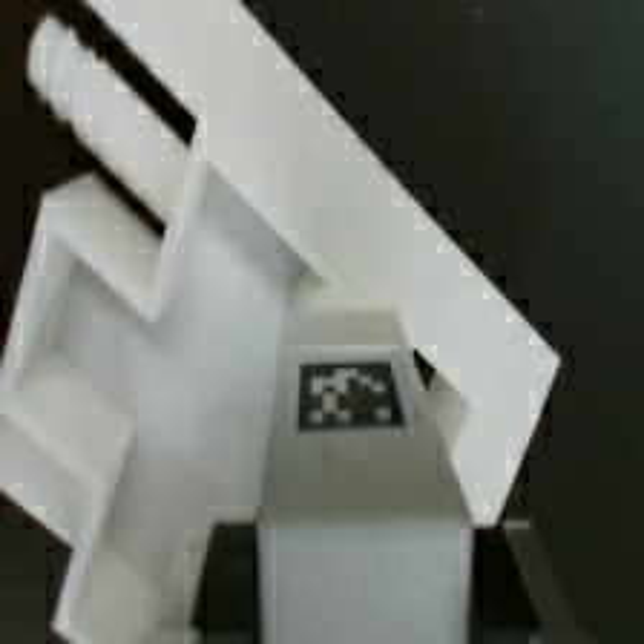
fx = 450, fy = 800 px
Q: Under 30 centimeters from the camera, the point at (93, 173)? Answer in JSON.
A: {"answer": true}
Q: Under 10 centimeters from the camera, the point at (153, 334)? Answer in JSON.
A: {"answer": false}
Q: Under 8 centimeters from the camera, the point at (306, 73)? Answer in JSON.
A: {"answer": false}
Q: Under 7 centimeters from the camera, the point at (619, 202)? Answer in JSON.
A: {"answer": false}
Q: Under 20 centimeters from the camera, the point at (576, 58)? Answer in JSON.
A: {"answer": true}
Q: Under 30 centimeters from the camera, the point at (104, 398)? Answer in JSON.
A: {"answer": true}
